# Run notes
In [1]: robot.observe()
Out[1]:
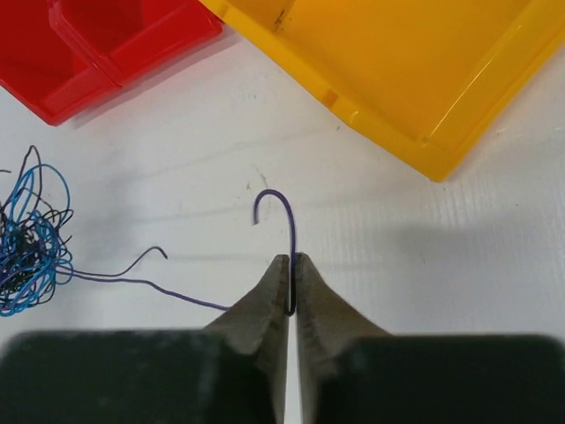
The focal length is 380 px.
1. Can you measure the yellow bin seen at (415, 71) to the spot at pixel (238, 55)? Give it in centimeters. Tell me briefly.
~14.7 centimeters
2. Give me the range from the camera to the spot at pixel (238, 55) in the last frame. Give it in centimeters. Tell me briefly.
I'd estimate 31.2 centimeters.
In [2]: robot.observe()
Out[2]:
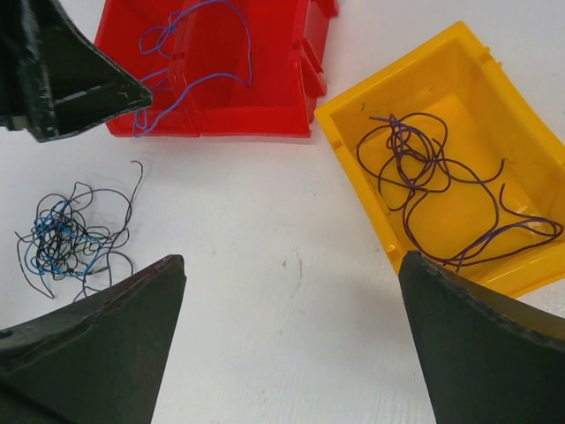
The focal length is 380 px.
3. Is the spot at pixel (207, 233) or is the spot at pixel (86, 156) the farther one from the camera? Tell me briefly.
the spot at pixel (86, 156)
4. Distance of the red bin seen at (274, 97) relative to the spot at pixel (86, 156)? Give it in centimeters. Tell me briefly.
About 26.3 centimeters, straight-line.
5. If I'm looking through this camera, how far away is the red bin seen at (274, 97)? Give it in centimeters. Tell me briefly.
Roughly 39.4 centimeters from the viewpoint.
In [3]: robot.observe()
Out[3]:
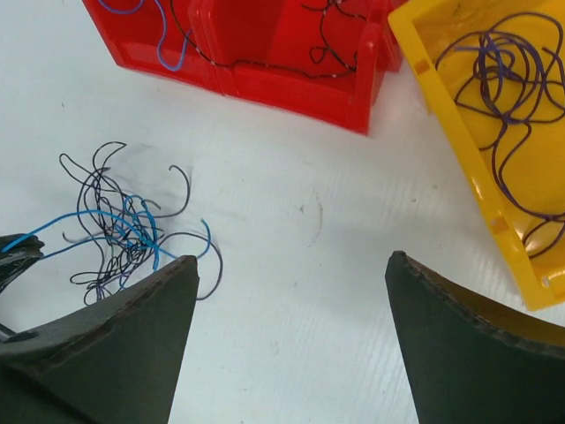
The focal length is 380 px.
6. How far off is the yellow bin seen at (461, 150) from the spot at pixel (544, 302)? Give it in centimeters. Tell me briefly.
roughly 9.7 centimeters
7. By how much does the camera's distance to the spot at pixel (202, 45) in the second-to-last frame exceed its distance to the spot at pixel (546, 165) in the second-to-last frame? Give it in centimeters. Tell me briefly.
Close to 13.8 centimeters.
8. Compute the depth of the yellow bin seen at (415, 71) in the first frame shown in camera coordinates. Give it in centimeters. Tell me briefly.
Looks like 23.3 centimeters.
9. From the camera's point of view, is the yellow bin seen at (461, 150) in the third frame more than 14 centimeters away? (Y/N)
Y.
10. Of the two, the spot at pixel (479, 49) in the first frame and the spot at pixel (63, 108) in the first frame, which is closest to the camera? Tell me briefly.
Pretty sure it's the spot at pixel (479, 49) in the first frame.
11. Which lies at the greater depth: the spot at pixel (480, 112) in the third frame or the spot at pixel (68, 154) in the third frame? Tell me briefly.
My answer is the spot at pixel (68, 154) in the third frame.
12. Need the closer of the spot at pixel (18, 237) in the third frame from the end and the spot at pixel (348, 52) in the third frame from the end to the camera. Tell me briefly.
The spot at pixel (348, 52) in the third frame from the end, it seems.
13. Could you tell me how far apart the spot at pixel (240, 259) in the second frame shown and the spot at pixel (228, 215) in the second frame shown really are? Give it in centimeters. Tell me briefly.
Close to 4.8 centimeters.
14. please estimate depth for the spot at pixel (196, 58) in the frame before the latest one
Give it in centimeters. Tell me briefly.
Maybe 36.1 centimeters.
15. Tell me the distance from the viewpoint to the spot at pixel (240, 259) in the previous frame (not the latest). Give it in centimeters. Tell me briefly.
The depth is 37.1 centimeters.
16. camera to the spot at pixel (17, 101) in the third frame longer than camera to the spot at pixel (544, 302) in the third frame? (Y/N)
Y.
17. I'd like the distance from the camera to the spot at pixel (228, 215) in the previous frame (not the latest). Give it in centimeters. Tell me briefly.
38.8 centimeters.
